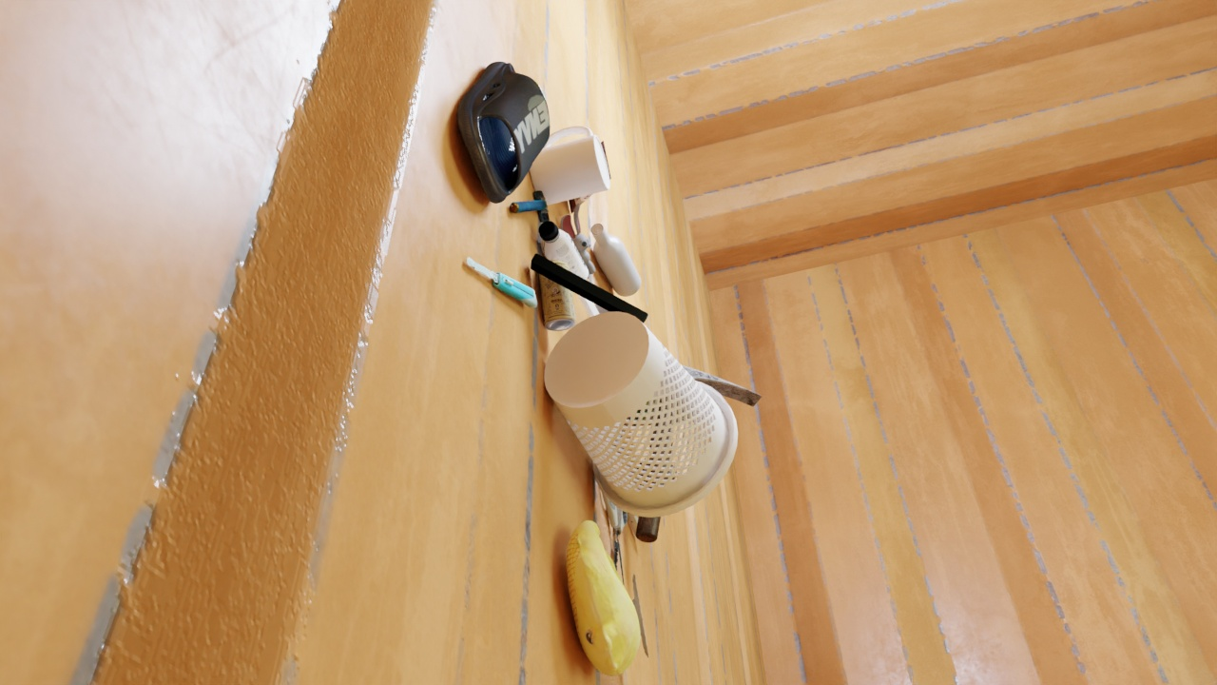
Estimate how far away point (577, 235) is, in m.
1.255
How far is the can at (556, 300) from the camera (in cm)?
105.9
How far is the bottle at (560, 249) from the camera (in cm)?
112.4
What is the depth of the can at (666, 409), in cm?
142.1
